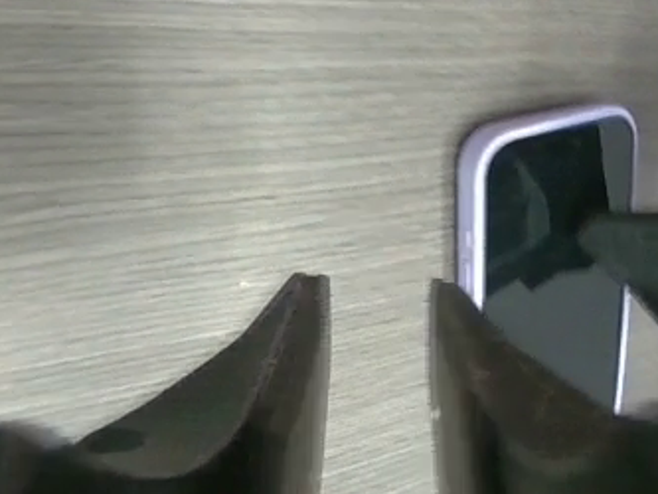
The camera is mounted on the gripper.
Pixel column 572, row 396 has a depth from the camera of 9 cm.
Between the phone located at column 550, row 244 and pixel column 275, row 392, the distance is 19 cm.
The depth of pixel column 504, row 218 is 25 cm.
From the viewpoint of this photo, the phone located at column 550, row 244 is 27 cm away.
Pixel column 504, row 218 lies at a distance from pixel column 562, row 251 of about 3 cm.
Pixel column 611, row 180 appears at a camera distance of 27 cm.
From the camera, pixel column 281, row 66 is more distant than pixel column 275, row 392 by 12 cm.
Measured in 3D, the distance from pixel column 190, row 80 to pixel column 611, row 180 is 15 cm.
